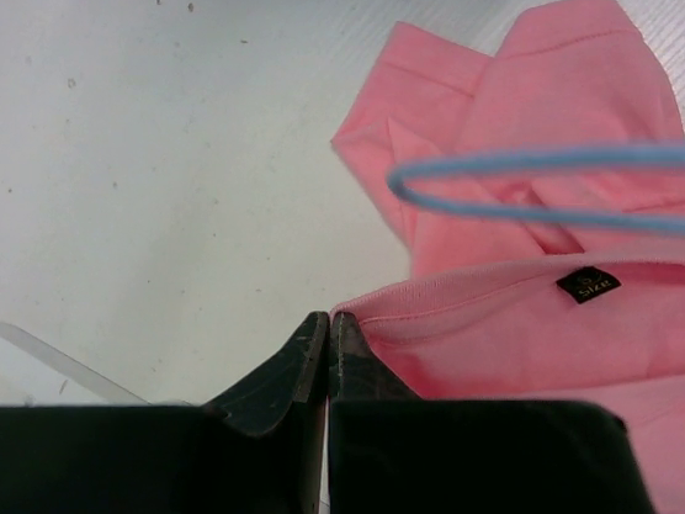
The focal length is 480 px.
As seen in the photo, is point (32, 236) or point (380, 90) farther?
point (32, 236)

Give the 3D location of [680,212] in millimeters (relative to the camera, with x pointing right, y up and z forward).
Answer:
(154, 20, 216)

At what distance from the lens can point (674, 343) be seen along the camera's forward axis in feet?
0.68

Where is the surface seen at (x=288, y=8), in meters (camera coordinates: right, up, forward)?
(-0.032, 0.148, 0.289)

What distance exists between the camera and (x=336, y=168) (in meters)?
0.28

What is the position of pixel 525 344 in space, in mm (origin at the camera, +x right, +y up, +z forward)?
(87, -41, 225)

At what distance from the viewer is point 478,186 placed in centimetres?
24.3

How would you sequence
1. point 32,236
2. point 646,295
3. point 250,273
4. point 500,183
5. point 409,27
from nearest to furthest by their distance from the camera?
point 646,295, point 500,183, point 409,27, point 250,273, point 32,236

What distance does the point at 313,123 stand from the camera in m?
0.29

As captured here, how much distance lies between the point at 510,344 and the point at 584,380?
0.04 metres

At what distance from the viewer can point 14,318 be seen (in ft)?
1.22

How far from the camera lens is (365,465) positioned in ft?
0.10

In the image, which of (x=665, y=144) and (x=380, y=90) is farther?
(x=380, y=90)

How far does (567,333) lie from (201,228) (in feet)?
0.73

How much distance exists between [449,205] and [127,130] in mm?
227

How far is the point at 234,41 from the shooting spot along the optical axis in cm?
30.2

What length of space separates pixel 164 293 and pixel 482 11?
0.843 ft

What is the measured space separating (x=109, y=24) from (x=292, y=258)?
0.694 feet

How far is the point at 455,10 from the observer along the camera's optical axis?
25.7cm

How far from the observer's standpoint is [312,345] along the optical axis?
11.1 cm

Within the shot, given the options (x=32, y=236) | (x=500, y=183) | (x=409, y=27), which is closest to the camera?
(x=500, y=183)

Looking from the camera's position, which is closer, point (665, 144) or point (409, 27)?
point (665, 144)

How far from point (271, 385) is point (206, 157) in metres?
0.25
